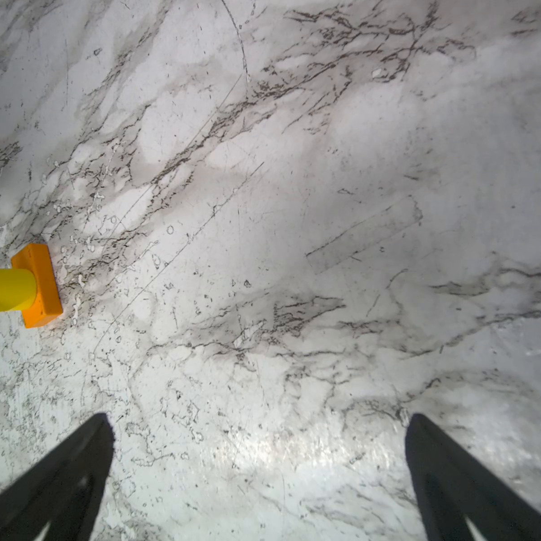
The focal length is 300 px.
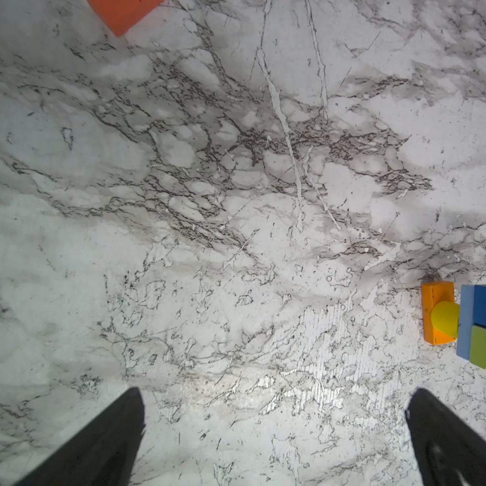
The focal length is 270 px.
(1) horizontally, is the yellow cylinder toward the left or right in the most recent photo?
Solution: right
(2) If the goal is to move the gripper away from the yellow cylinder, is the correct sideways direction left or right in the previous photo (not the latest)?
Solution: right
